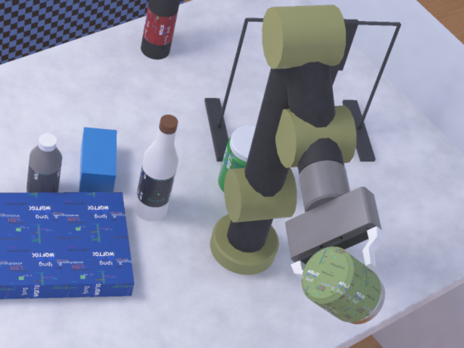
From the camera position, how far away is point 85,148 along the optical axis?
2.167m

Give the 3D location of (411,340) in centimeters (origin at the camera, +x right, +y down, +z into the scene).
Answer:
(41.5, 38.5, 278.8)

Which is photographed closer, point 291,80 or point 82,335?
point 291,80

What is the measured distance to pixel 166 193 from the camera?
210.8 centimetres

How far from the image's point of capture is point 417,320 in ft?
8.995

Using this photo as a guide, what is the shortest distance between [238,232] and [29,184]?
37.7 centimetres

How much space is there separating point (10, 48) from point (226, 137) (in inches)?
29.72

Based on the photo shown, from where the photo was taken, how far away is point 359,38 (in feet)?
8.378

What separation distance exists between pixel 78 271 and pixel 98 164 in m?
0.231

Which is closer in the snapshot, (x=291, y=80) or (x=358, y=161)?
(x=291, y=80)

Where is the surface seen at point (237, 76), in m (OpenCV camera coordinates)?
(0.011, -0.198, 2.444)

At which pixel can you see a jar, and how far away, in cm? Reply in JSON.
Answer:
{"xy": [343, 286], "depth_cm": 165.4}

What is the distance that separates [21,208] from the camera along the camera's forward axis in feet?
6.791

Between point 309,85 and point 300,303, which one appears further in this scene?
point 300,303

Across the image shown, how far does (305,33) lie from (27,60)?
0.797 m

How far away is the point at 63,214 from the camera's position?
6.817ft

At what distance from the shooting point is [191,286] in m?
2.077

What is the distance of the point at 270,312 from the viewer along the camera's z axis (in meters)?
2.072
